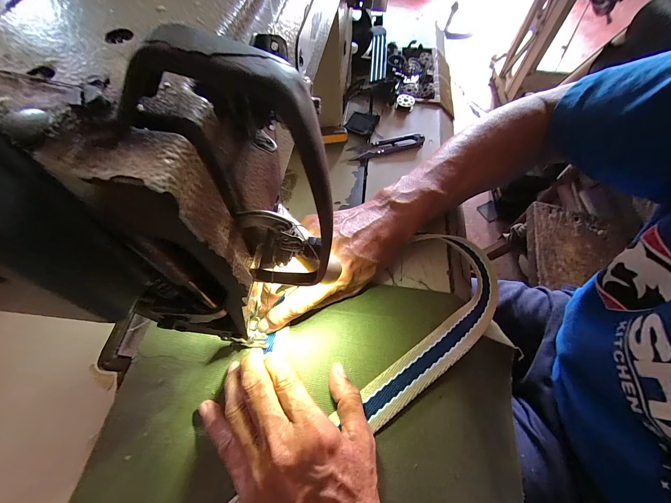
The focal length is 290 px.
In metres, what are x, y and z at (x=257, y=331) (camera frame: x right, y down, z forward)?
(-0.069, 0.071, 0.251)

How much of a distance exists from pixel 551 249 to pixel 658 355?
0.518 m

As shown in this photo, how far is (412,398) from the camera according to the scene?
226 millimetres

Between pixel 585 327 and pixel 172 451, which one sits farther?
pixel 585 327

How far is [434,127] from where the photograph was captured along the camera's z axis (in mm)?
391

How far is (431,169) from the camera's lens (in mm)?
279

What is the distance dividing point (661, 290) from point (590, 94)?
0.185 m

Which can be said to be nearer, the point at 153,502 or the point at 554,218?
the point at 153,502

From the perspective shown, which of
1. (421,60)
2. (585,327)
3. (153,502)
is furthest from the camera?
(421,60)

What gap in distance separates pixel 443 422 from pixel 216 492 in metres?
0.174

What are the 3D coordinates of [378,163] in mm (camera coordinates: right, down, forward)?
(55, -111, 361)

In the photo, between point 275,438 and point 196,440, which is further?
point 196,440

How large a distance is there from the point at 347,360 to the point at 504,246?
0.761 metres

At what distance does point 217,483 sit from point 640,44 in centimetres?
130.8

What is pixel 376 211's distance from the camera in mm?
258

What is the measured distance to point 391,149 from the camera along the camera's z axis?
36.7cm

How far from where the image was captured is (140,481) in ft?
0.665

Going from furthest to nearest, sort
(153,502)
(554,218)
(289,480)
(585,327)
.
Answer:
(554,218), (585,327), (153,502), (289,480)

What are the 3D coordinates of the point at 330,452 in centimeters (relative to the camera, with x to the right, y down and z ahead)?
(-0.3, 11.9, 17.0)

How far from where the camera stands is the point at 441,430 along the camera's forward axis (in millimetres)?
224

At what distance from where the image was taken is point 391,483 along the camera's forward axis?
20.4cm

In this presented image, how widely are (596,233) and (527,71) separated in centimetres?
127.1

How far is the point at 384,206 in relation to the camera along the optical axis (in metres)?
0.261
